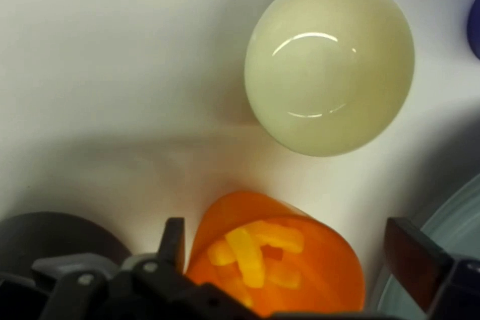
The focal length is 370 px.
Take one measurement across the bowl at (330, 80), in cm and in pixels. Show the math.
Real size ≈ 7.8 cm
Edges: (244, 78), (412, 78)
Size in pixels = 412 − 244 = 168 px
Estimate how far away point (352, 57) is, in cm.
18.5
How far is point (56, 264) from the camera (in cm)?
14.5
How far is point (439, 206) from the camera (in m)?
0.211
